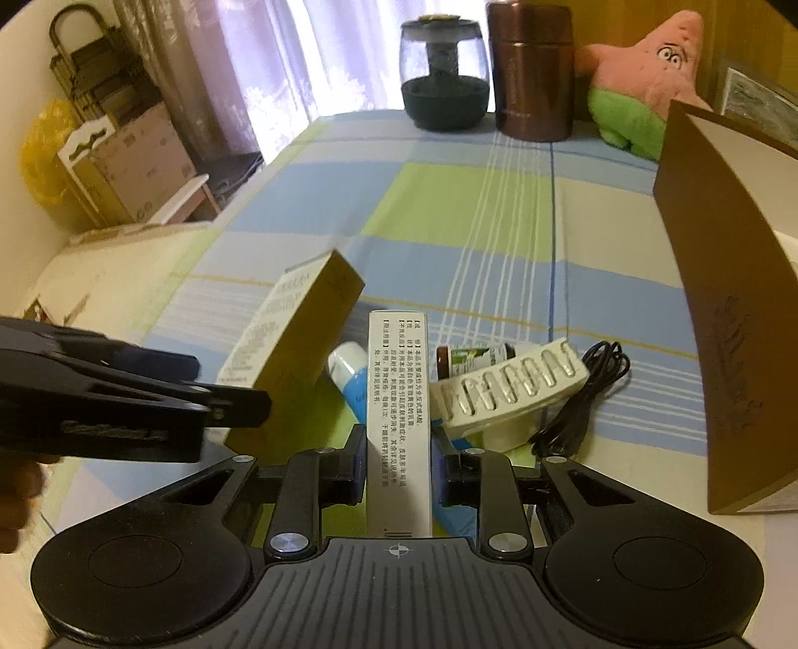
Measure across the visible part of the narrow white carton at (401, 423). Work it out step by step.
True size ≈ 2.3 cm
Endpoints: (366, 425), (430, 423)
Apparent size = √((430 - 366)² + (425 - 423)²) = 64 px
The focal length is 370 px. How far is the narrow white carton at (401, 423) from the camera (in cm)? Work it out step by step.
Depth = focal length × true size / apparent size = 370 × 2.3 / 64 = 13.3 cm
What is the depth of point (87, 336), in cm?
14.7
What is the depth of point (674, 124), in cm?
23.1
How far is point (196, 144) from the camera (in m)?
1.623
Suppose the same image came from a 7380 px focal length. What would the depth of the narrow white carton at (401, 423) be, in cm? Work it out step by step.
Depth = focal length × true size / apparent size = 7380 × 2.3 / 64 = 265.2 cm
